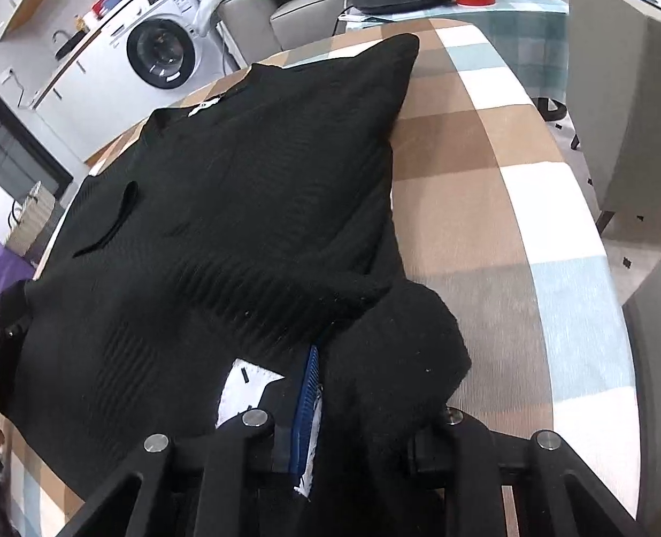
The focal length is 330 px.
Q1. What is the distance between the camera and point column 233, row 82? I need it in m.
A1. 0.460

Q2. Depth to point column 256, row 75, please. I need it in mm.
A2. 382

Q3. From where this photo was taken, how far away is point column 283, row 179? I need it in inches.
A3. 8.6

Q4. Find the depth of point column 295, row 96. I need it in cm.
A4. 29.4

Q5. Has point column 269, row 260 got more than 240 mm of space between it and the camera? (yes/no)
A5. No.

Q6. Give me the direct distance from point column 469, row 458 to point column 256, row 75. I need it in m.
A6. 0.464

